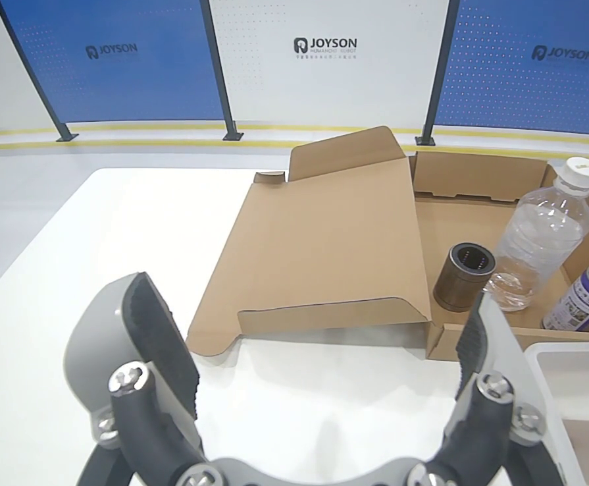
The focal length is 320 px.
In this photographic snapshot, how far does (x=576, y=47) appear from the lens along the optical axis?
1.832 m

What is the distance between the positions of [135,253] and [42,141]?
3.189 m

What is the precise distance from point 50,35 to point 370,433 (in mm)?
3203

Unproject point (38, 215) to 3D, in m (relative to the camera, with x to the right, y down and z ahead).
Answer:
(-1.624, -0.180, 2.053)

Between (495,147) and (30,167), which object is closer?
(495,147)

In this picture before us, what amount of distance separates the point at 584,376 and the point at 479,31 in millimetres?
2314

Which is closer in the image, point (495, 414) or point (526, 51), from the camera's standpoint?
point (495, 414)

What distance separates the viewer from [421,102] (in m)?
2.256

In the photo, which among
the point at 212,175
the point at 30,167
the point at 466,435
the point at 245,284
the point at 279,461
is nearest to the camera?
the point at 466,435

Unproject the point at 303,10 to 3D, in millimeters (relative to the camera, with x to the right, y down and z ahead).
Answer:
(52, -1423, 2022)

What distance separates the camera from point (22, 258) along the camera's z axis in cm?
49.2

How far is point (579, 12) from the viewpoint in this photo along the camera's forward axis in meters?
1.713

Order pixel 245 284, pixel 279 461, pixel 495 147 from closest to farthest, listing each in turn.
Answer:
pixel 279 461, pixel 245 284, pixel 495 147

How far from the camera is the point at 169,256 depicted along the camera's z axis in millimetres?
469

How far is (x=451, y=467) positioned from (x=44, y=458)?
38.9 cm

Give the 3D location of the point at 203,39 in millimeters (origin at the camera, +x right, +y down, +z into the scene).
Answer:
(-605, -1352, 2230)

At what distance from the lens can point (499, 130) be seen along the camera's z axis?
2.292m

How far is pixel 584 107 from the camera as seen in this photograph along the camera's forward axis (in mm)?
2047

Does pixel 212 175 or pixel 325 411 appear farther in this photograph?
pixel 212 175

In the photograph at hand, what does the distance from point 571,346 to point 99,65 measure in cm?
309.6

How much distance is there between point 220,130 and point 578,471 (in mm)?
2826

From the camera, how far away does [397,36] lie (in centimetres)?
202.5

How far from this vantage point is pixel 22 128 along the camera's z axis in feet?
9.797
